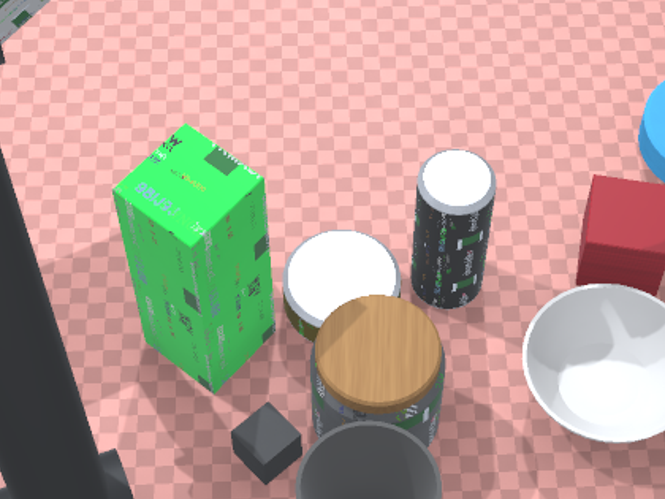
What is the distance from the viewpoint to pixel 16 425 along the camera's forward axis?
0.808m

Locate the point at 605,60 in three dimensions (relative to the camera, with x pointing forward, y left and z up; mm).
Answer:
(1271, -221, 153)

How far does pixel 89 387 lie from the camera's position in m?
1.118

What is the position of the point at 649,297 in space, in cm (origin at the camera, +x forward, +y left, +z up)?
(110.8, -22.5, -3.4)

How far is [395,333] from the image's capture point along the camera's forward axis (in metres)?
1.025

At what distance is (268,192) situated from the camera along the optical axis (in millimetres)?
1205

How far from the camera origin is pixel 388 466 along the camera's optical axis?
1.017m

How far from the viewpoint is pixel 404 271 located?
116.7cm

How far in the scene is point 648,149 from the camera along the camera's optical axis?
120.0cm

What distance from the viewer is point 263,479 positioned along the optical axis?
107.0 cm

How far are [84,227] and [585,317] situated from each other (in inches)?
14.89

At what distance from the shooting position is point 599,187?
3.719 ft

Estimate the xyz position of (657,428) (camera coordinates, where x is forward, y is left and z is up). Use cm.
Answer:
(106.3, -22.1, -12.2)
